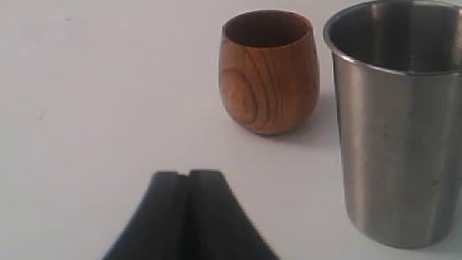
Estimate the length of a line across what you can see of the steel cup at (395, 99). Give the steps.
Physical size ≈ 13.9 cm
Edges: (356, 228), (426, 0)
Size in pixels = √((426 − 356)² + (228 − 0)²) = 239 px
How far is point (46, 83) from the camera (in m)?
0.55
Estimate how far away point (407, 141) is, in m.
0.31
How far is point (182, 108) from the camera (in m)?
0.50
